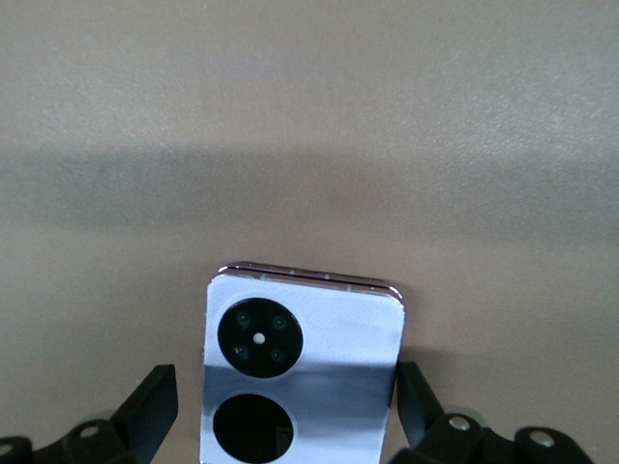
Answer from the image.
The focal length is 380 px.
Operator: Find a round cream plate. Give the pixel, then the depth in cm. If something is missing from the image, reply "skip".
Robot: skip
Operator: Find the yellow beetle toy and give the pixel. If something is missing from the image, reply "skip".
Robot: skip
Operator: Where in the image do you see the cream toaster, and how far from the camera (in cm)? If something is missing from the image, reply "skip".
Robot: skip
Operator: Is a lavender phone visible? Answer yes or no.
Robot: yes
